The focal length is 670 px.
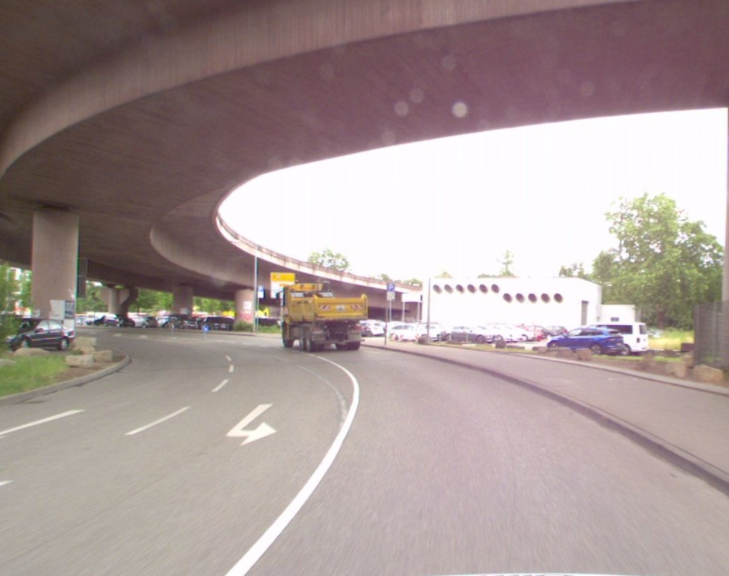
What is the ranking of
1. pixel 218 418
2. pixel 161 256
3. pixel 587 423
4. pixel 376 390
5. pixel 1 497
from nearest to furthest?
pixel 1 497, pixel 587 423, pixel 218 418, pixel 376 390, pixel 161 256

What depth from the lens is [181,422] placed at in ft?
36.1

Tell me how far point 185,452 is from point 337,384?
327 inches

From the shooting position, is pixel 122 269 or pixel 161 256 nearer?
pixel 161 256

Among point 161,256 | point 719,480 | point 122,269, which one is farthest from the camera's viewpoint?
point 122,269

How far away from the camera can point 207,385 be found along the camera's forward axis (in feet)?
59.6

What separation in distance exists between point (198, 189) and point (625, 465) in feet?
99.2

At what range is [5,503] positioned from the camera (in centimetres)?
660

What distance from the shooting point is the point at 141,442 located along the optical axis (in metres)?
9.47

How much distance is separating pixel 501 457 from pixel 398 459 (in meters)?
1.15

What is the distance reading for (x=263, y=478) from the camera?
272 inches

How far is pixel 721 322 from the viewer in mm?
18233

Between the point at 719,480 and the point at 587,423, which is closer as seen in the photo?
the point at 719,480

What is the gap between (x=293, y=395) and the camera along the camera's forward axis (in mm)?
14570

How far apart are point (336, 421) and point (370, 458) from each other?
3.02 m

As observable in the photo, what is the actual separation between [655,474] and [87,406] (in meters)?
11.5

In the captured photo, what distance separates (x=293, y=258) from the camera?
7498cm

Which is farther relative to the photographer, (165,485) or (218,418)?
(218,418)

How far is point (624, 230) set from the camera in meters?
74.9

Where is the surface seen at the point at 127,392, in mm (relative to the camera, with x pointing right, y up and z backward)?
(-5190, -2435, -16913)

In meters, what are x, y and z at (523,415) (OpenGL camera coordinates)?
(2.59, -2.01, -10.27)

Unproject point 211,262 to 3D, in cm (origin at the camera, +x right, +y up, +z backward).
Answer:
(-1343, 218, -6777)

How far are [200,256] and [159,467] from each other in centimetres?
5819
